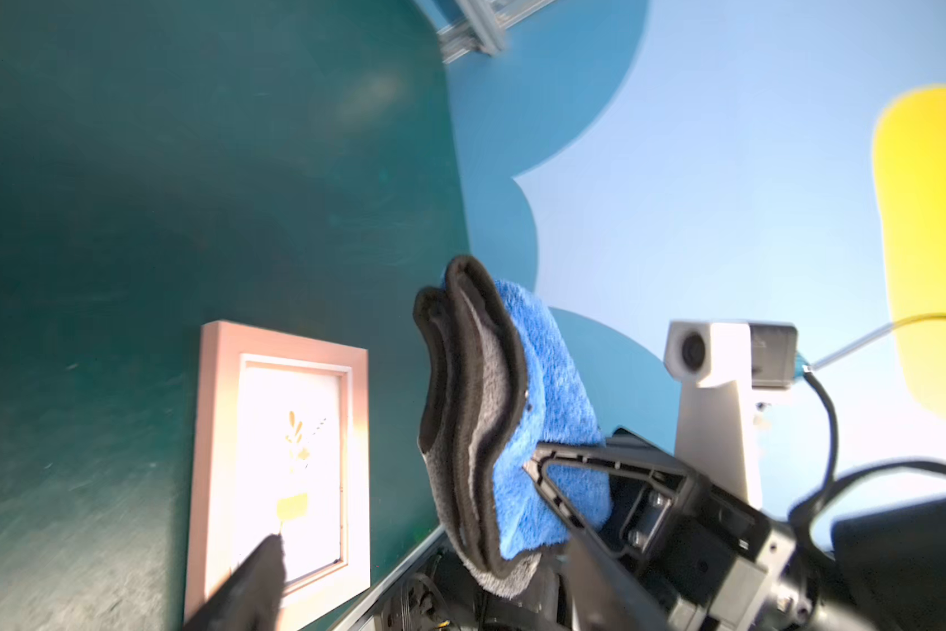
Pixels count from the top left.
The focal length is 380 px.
[INFO] lateral correction for the cloth located at column 547, row 402: right
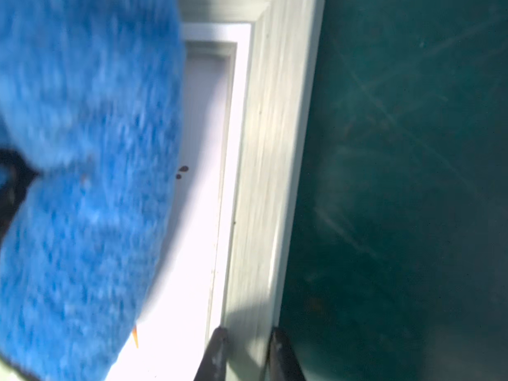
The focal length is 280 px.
[INFO] lateral correction for the blue cloth located at column 57, row 127: left
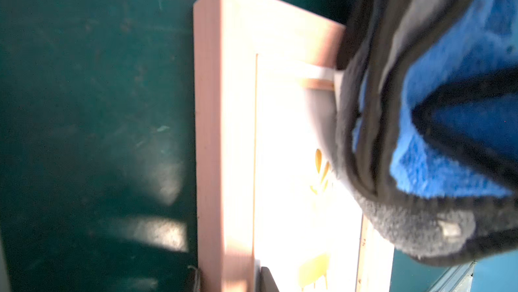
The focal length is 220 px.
[INFO] lateral correction for the cloth located at column 448, row 124: right
